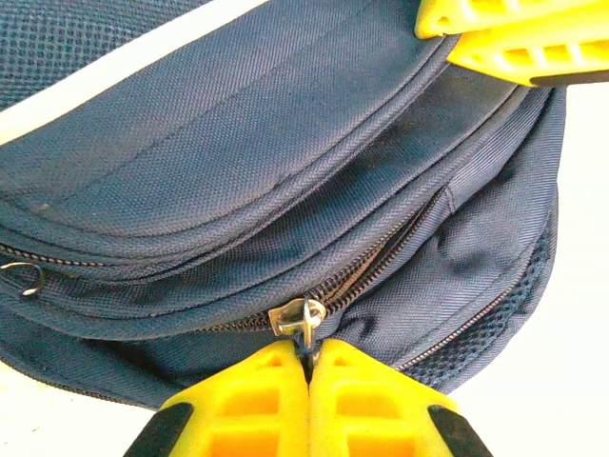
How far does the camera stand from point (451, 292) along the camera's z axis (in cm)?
14.5

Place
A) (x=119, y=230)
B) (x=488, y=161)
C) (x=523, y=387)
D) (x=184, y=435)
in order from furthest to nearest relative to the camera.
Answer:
(x=523, y=387) → (x=488, y=161) → (x=119, y=230) → (x=184, y=435)

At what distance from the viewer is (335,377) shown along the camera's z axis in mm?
72

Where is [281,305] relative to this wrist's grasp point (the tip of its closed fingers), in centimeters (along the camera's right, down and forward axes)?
(-0.8, -1.2, 1.6)

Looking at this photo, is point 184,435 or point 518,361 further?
point 518,361

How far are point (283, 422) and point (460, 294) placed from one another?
11.0 centimetres

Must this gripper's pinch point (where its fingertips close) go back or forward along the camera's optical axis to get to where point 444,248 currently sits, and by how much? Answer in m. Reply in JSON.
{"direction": "forward", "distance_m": 0.056}

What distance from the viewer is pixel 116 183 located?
99 mm

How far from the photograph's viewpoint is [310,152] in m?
0.108

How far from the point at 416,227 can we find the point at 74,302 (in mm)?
115

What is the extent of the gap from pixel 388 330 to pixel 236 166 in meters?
0.082

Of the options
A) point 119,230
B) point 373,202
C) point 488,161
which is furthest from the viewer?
point 488,161

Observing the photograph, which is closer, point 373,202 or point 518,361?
point 373,202

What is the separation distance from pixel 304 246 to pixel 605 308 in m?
0.234

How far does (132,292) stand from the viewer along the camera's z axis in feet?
0.356

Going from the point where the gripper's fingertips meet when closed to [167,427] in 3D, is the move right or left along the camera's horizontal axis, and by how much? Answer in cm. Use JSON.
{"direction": "left", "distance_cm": 2.2}

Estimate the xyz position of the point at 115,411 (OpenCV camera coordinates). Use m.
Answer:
(-0.089, 0.087, 0.173)

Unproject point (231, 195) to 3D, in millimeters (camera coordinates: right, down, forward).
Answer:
(-20, -9, 102)

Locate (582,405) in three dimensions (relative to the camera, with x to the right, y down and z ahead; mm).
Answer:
(165, 105, 218)

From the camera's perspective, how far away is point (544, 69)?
12.1 centimetres

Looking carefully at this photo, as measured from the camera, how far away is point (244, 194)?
10.3 cm

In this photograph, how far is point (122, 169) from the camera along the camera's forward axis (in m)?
0.099

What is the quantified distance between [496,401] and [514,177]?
0.434 feet

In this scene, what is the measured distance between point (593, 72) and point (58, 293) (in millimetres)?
177

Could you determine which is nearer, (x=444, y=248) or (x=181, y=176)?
(x=181, y=176)

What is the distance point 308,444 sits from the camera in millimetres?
56

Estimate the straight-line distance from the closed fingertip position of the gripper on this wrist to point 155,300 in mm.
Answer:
49
